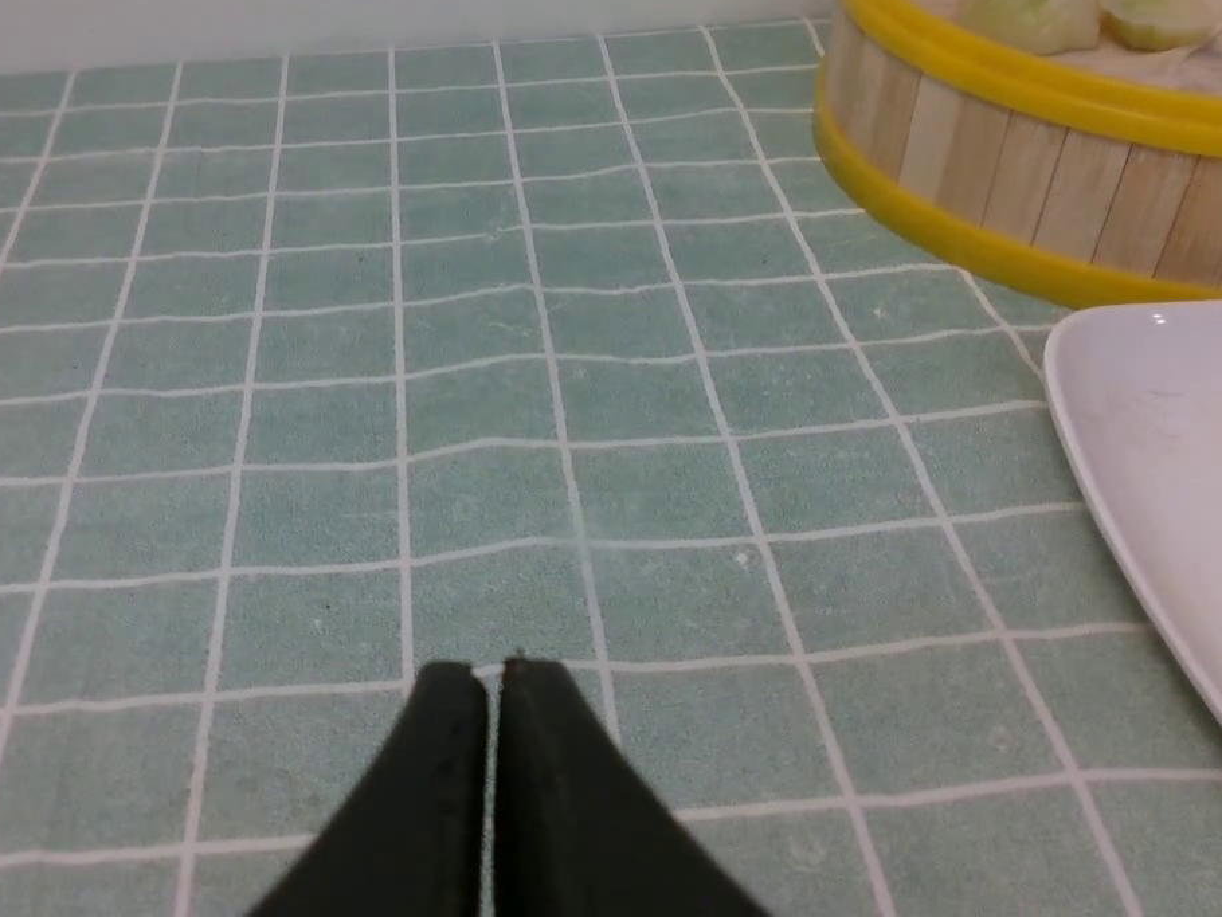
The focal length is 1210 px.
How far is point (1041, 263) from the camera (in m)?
0.388
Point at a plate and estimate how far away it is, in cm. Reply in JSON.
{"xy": [1178, 377], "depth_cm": 34.3}
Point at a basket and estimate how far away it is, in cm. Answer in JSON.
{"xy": [1107, 189], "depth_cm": 36.4}
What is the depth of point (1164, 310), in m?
0.347
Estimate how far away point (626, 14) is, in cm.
56.0
